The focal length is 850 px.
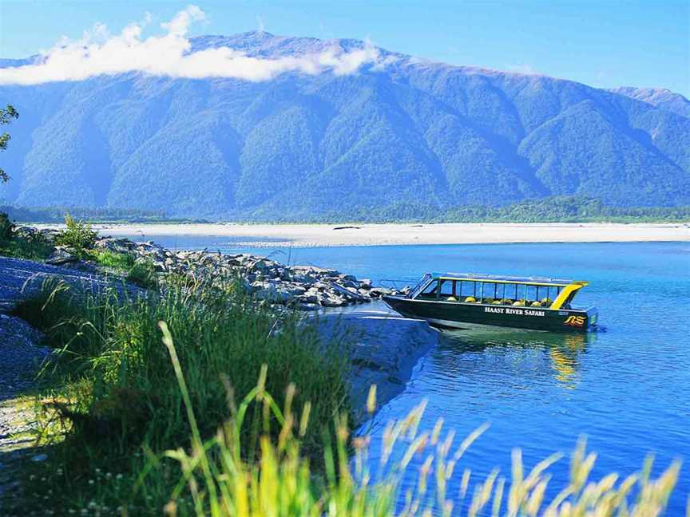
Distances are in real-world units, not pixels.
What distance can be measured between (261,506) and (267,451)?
42cm

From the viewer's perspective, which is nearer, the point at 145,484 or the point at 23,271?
the point at 145,484

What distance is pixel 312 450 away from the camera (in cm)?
859

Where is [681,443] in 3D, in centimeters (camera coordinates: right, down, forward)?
(503, 276, 1270)

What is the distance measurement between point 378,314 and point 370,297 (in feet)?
30.3

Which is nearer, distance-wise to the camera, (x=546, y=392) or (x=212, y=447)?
(x=212, y=447)

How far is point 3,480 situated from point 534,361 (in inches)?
618

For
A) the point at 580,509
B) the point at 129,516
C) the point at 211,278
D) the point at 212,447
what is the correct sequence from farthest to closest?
the point at 211,278 → the point at 212,447 → the point at 129,516 → the point at 580,509

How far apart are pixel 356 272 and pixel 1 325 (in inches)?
1323

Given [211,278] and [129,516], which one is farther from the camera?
[211,278]

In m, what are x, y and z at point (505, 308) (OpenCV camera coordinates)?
(5.02, 1.56, 26.52)

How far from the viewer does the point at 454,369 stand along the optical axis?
1947 cm

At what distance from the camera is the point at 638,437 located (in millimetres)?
12938

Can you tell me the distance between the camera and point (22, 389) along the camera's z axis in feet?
37.3

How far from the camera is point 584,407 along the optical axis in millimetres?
15094

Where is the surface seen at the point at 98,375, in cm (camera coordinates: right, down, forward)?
(-266, 126, 916)

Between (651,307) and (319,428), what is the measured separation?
2655 centimetres

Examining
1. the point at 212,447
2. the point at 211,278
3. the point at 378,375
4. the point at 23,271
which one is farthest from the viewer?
the point at 23,271

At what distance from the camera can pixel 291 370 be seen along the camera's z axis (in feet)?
28.0

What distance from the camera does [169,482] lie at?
7.01 m

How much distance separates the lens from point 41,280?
58.6 ft

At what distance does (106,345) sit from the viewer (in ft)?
32.6

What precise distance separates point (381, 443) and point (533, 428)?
3188 millimetres
